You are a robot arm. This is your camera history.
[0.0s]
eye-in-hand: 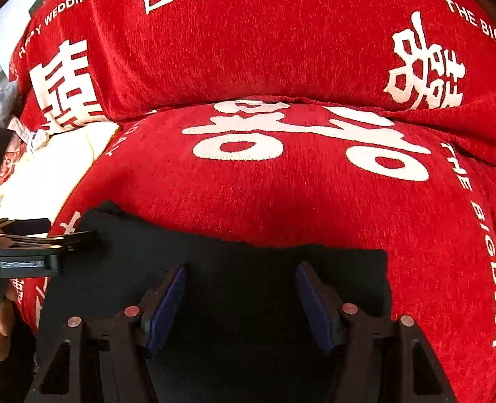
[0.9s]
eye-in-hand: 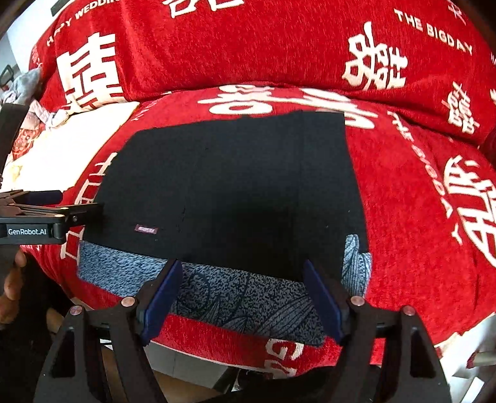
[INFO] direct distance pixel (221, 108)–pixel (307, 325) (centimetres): 37
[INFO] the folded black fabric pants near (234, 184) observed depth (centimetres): 15
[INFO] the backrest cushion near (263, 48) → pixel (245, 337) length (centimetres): 50
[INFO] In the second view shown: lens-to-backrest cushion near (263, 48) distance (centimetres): 34
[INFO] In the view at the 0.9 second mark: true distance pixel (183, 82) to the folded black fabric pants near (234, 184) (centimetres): 45
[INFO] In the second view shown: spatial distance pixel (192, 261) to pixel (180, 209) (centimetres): 4
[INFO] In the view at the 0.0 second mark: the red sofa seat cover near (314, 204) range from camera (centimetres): 19
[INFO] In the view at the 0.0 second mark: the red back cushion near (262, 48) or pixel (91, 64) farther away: pixel (91, 64)
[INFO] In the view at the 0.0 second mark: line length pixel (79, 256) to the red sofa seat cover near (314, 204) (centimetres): 23
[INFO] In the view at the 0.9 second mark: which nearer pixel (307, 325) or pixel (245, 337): pixel (307, 325)
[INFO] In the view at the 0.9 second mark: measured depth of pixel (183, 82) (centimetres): 44
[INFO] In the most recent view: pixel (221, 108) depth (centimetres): 35
